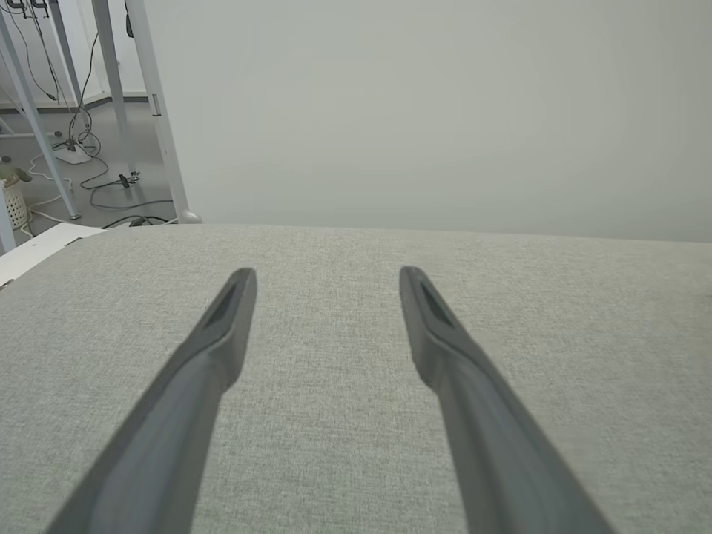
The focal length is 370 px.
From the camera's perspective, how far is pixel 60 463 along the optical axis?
170 millimetres

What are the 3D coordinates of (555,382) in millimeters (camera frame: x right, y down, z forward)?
(118, 68, 229)

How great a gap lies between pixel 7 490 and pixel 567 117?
2.200 ft

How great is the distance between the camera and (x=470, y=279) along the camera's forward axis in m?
0.314

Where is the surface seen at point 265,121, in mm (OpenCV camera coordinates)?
(-141, -228, 543)

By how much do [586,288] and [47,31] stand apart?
2.749 metres

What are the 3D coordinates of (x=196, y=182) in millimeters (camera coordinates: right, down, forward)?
(-284, -152, 612)

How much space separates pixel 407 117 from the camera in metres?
0.532

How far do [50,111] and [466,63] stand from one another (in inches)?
108.26

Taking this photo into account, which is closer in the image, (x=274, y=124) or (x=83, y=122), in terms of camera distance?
(x=274, y=124)

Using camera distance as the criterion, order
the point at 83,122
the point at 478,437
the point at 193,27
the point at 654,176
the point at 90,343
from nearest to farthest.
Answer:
the point at 478,437, the point at 90,343, the point at 193,27, the point at 654,176, the point at 83,122

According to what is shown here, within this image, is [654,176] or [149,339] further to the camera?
[654,176]

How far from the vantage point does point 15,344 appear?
0.233 meters

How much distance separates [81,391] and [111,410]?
29 mm

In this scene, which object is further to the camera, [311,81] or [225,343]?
[311,81]

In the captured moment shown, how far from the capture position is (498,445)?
2.42 inches

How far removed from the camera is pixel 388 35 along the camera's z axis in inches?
18.55

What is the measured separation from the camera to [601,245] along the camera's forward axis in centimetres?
39.3

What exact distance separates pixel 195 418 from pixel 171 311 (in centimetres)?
22.8

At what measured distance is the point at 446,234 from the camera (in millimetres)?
395

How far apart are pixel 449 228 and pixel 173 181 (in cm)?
49.2

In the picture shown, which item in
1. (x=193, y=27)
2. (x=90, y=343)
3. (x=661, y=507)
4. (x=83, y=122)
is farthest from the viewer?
(x=83, y=122)

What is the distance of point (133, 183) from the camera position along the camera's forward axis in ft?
4.445
